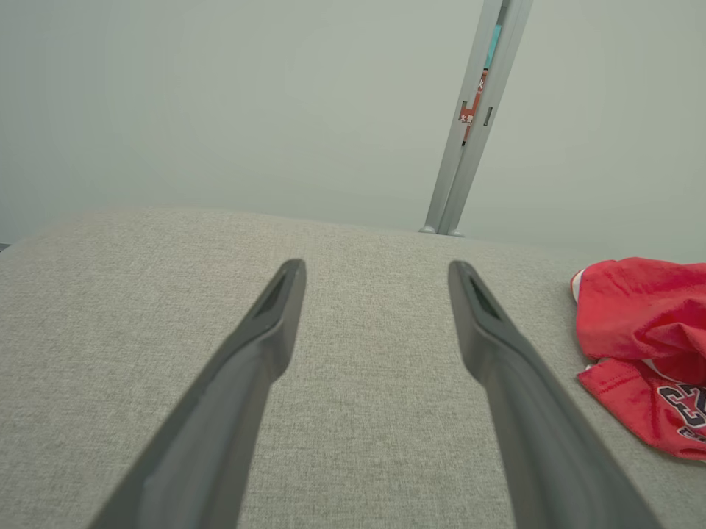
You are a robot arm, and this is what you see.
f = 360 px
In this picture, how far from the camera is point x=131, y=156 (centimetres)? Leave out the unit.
67.8
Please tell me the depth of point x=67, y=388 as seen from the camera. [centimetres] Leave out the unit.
21.0
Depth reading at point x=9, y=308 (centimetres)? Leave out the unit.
26.1
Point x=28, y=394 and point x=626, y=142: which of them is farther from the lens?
point x=626, y=142
